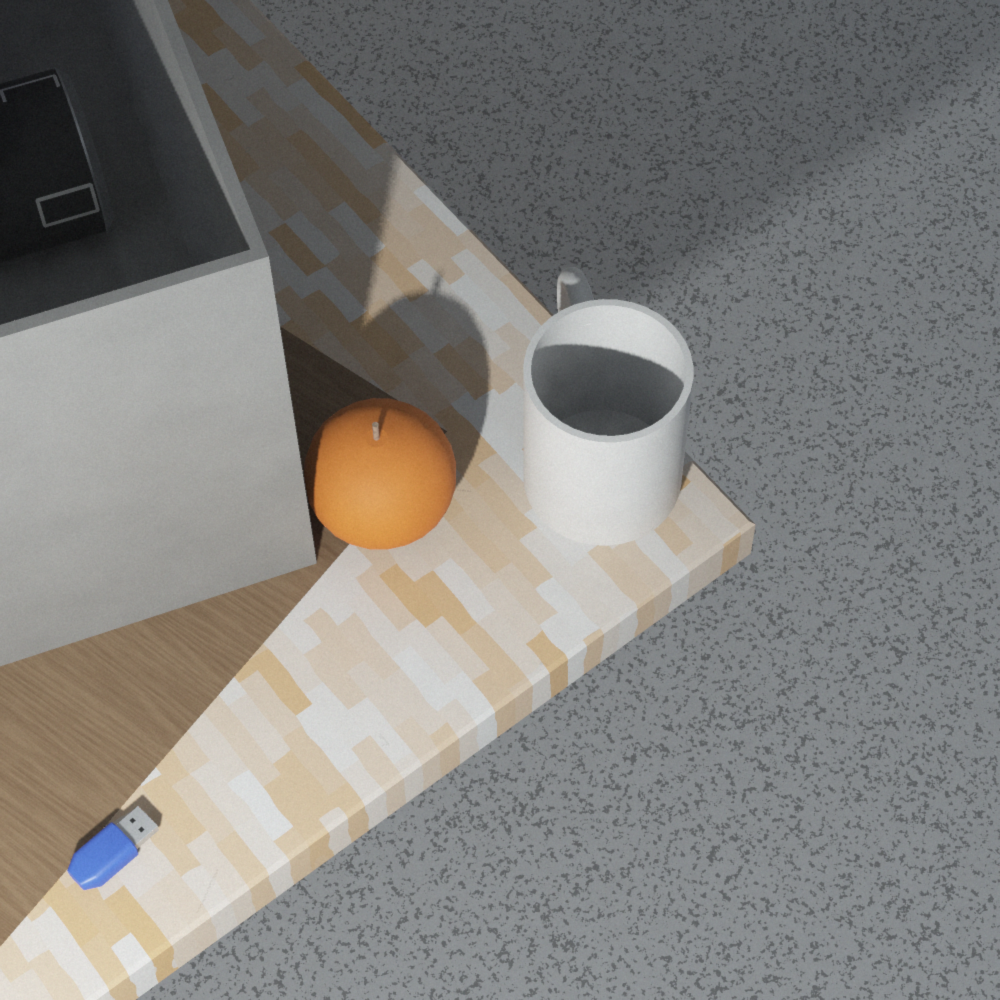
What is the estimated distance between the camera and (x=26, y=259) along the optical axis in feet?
3.560

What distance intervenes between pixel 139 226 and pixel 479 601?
0.244 meters

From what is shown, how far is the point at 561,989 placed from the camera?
1821mm

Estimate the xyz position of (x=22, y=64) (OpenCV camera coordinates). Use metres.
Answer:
(-0.225, -0.205, 1.141)

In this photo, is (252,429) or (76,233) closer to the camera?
(252,429)

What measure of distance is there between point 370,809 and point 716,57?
1427mm

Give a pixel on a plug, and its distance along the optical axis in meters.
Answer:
(111, 850), 0.938 meters

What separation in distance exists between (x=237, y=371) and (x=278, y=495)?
3.71 inches

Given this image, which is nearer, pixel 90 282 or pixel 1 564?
pixel 1 564

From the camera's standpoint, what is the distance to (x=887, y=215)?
2173 millimetres

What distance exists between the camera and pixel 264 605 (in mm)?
1002

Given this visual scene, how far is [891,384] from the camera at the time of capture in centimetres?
208.5

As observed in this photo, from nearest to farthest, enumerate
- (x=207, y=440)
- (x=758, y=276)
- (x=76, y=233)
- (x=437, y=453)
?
(x=207, y=440) < (x=437, y=453) < (x=76, y=233) < (x=758, y=276)

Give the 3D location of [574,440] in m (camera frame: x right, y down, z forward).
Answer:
(0.029, -0.023, 0.946)

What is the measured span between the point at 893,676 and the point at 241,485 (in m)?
1.102

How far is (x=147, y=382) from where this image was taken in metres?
0.857

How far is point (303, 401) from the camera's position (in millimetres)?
1051

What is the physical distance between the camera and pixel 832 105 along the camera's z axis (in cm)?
223.5
